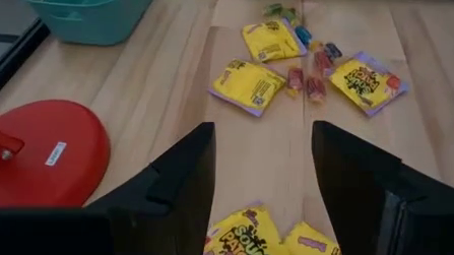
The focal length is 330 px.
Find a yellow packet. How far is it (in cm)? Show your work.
Location: (271, 40)
Endpoints: (248, 46), (295, 35)
Apparent span = √((295 − 248)² + (46 − 35)²) = 48 px
True span ≈ 7.1 cm
Distance = focal length × true span / apparent span = 330 × 7.1 / 48 = 48.8 cm
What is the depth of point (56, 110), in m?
0.363
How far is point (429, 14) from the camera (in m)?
0.515
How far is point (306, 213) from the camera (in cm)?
30.1
